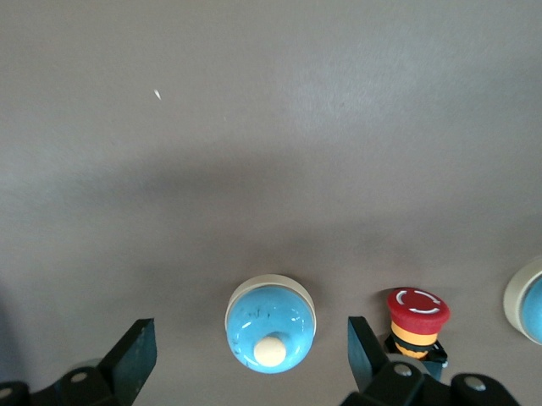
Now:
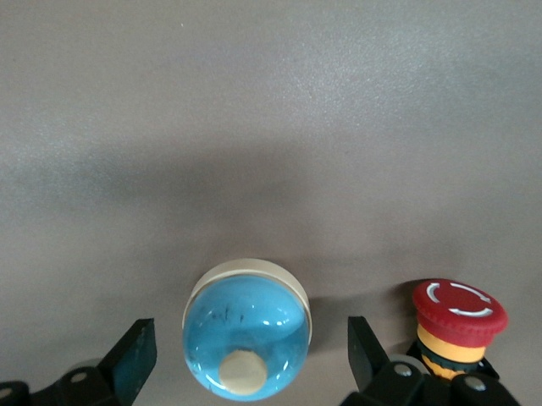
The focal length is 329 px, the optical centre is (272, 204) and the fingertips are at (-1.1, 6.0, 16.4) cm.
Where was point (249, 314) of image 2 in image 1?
[273, 313]
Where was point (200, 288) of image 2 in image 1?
[237, 295]
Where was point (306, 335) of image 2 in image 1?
[312, 327]
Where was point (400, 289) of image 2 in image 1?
[379, 295]
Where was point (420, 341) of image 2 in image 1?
[393, 332]
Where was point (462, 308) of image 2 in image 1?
[420, 308]
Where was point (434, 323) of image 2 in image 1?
[401, 319]
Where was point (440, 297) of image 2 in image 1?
[405, 301]
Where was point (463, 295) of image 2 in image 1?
[421, 299]
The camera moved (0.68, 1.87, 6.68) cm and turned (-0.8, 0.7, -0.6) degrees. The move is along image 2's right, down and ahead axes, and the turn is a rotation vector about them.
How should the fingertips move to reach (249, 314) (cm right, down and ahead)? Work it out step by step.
Same point in image 1: (273, 313)
Lens distortion: small
Corrected for the turn = (273, 313) rotated by (0.8, -0.7, 0.6) degrees = (268, 308)
Parallax in x = 268 - 249 = 19 px
Pixels from centre = 268 - 272 = -4 px
Depth = (focal length * move right - pixels from centre * move ahead) / parallax = (329 * 0.68 - (-4) * 6.68) / 19 = (223.72 - (-26.72)) / 19 = 250.44 / 19 = 13.2 cm
Right of the camera = (x - centre x) * depth / focal length = (249 - 272) * 13.2 / 329 = -0.9 cm
Down from the camera = (y - centre y) * depth / focal length = (314 - 204) * 13.2 / 329 = 4.4 cm
From the fingertips = (right, down, depth) - fingertips = (-0.9, 4.4, 13.2) - (-1.1, 6.0, 16.4) = (0.2, -1.6, -3.2) cm
Between the fingers? no
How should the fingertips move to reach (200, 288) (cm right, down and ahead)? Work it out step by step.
Same point in image 1: (237, 295)
Lens distortion: small
Corrected for the turn = (237, 295) rotated by (0.8, -0.7, 0.6) degrees = (232, 290)
Parallax in x = 232 - 200 = 32 px
Pixels from centre = 232 - 272 = -40 px
Depth = (focal length * move right - pixels from centre * move ahead) / parallax = (329 * 0.68 - (-40) * 6.68) / 32 = (223.72 - (-267.2)) / 32 = 490.92 / 32 = 15.3 cm
Right of the camera = (x - centre x) * depth / focal length = (200 - 272) * 15.3 / 329 = -3.3 cm
Down from the camera = (y - centre y) * depth / focal length = (288 - 204) * 15.3 / 329 = 3.9 cm
From the fingertips = (right, down, depth) - fingertips = (-3.3, 3.9, 15.3) - (-1.1, 6.0, 16.4) = (-2.2, -2.1, -1.1) cm
Between the fingers? no
